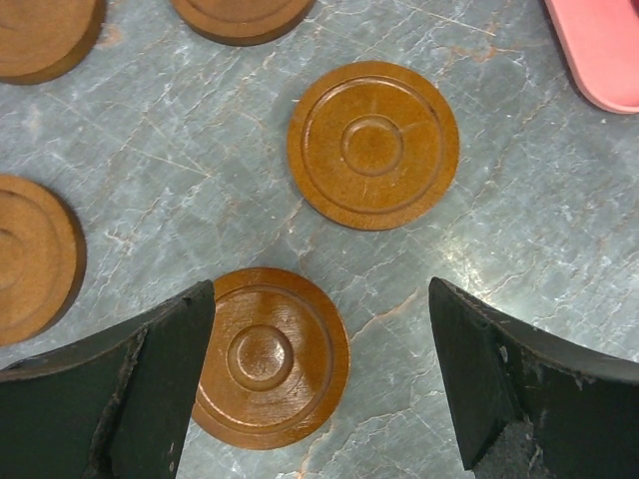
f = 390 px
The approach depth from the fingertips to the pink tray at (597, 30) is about 0.192 metres.
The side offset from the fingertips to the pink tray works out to 0.185 metres right.
